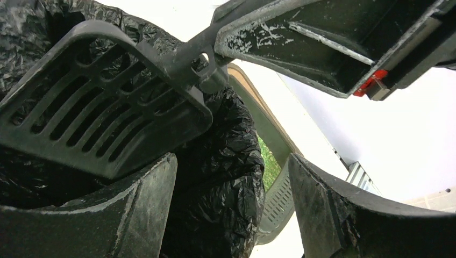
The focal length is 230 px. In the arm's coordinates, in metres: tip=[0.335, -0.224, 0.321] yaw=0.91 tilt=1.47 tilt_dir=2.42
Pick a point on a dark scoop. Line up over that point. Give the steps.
Dark scoop: pixel (102, 102)
Where the gripper would land: (188, 194)
Gap right in the image ≈ -0.082 m
Gap up in the image ≈ 0.026 m
Image right, in the arm's axes = (cos(yaw), sin(yaw)) = (cos(0.91), sin(0.91)) = (0.614, 0.790)
Image up, in the arm's axes = (-sin(yaw), cos(yaw)) = (-0.790, 0.614)
Move = gap right × image right + gap up × image up = -0.082 × (0.614, 0.790) + 0.026 × (-0.790, 0.614) = (-0.071, -0.049) m
New position = tip + move = (0.335, -0.224) + (-0.071, -0.049) = (0.264, -0.273) m
Length of the move = √((-0.071)² + (-0.049)²) = 0.086 m
Already lined up (within 0.02 m)? 0.086 ≥ 0.02, so no
